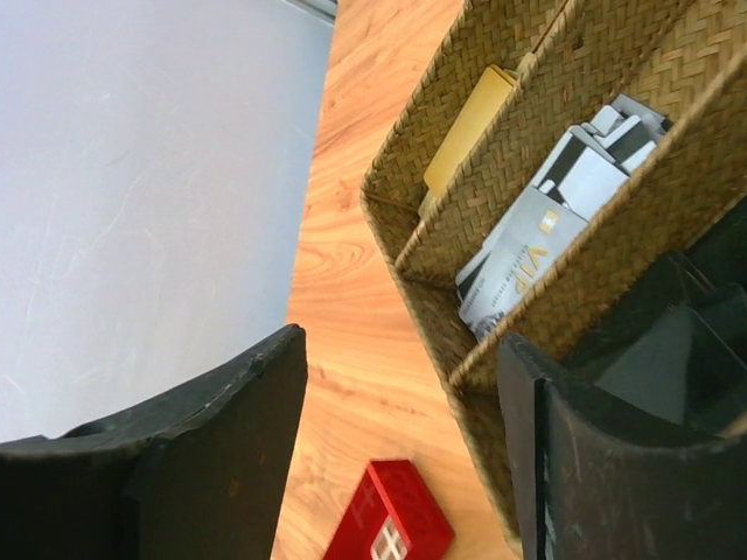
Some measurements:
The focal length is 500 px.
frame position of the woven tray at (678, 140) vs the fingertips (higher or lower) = higher
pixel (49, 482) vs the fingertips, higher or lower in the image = lower
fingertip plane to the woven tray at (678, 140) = 6.2 cm
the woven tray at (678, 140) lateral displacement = 9.3 cm right
